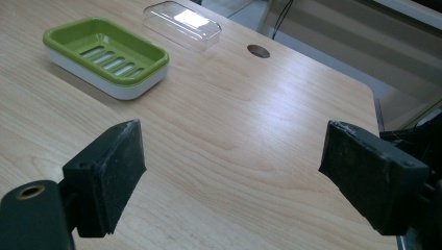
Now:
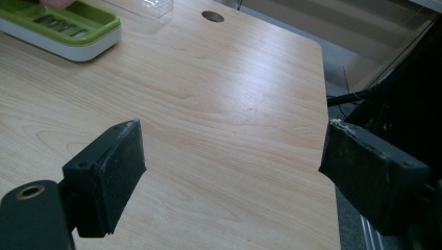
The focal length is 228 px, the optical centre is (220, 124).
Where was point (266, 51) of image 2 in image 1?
[314, 95]
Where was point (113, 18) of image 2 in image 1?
[162, 54]
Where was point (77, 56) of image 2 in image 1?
[123, 95]
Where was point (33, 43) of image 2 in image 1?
[82, 77]
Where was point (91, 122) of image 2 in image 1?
hidden
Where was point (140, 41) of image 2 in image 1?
[185, 77]
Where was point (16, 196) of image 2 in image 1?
on the gripper
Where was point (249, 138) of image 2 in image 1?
[300, 207]
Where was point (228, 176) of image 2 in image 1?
out of view
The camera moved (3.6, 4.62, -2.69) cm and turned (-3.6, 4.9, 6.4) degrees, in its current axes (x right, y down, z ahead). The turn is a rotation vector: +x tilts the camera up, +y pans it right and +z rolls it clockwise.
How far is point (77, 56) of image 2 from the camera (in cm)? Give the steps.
In image 1: (123, 95)
Lens distortion: small
Corrected for the turn = (123, 95) rotated by (3.6, -4.9, -6.4) degrees = (94, 92)
Shift in y = 92 - 56 = 36 px
Pixels from centre = 92 - 124 = -32 px
Depth = (focal length * move down - pixels from centre * move ahead) / shift = (228 * 4.62 - (-32) * (-2.69)) / 36 = (1053.36 - 86.08) / 36 = 967.28 / 36 = 26.9 cm
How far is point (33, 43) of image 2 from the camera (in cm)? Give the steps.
In image 1: (82, 77)
Lens distortion: small
Corrected for the turn = (82, 77) rotated by (3.6, -4.9, -6.4) degrees = (46, 77)
Shift in y = 77 - 43 = 34 px
Pixels from centre = 77 - 124 = -47 px
Depth = (focal length * move down - pixels from centre * move ahead) / shift = (228 * 4.62 - (-47) * (-2.69)) / 34 = (1053.36 - 126.43) / 34 = 926.93 / 34 = 27.3 cm
